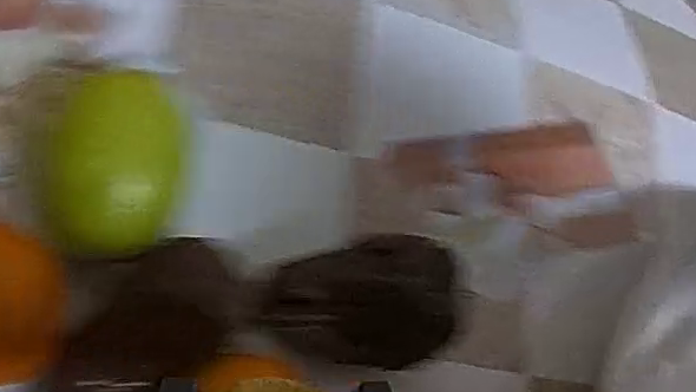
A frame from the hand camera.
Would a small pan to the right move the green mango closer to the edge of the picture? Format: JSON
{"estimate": "yes"}
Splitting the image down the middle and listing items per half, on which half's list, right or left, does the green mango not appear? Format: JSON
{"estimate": "right"}
